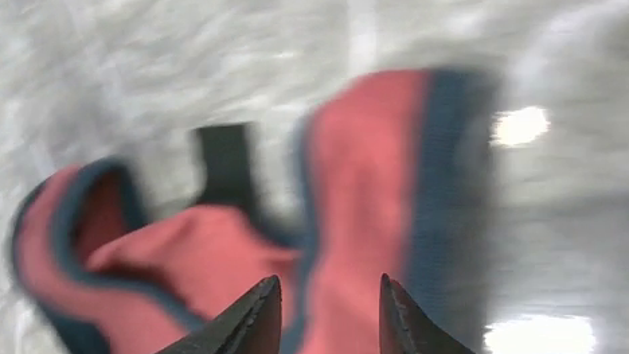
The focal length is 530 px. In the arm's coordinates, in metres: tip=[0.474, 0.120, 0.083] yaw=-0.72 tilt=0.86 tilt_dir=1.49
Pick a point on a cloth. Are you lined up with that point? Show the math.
Cloth: pixel (125, 283)
Where the gripper would land if it went straight down: (423, 247)
Offset right in the picture ≈ -0.172 m
Offset up in the picture ≈ -0.044 m
Picture right, in the arm's axes = (cos(yaw), sin(yaw)) = (cos(-0.72), sin(-0.72)) = (0.752, -0.659)
Picture up, in the arm's axes = (-sin(yaw), cos(yaw)) = (0.659, 0.752)
Move = offset right × picture right + offset up × picture up = -0.172 × (0.752, -0.659) + (-0.044) × (0.659, 0.752) = (-0.158, 0.080) m
Target = tip + move = (0.474, 0.120) + (-0.158, 0.080) = (0.316, 0.200) m
Distance to move = √((-0.158)² + 0.080²) = 0.177 m
Lined up (within 0.02 m)? 0.177 ≥ 0.02, so no
